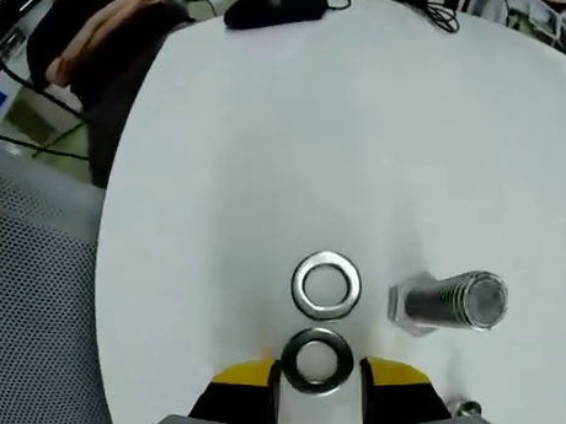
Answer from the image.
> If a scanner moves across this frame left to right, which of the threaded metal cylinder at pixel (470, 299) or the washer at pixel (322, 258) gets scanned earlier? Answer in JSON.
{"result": "the washer"}
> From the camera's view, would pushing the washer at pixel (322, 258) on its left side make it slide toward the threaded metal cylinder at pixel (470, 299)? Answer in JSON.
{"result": "yes"}
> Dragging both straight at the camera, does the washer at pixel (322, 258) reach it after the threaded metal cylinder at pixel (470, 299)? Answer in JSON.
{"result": "yes"}
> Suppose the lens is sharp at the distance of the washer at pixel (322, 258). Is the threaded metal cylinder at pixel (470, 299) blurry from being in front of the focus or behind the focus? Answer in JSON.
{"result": "in front of the focus"}
